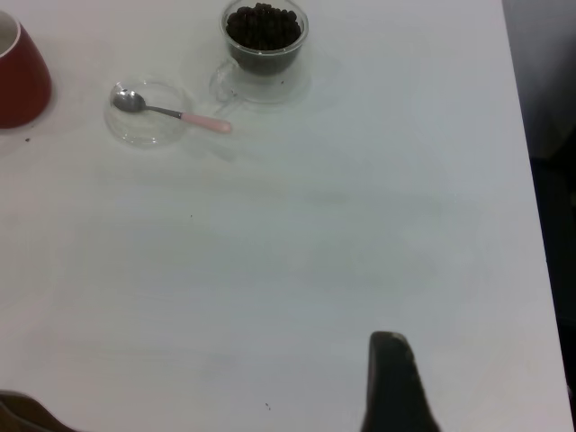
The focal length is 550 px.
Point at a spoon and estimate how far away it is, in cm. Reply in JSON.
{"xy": [127, 101], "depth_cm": 57.5}
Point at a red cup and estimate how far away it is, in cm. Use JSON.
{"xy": [24, 76], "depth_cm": 51.6}
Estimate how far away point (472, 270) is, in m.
0.511
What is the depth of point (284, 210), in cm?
53.0
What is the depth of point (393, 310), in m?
0.486
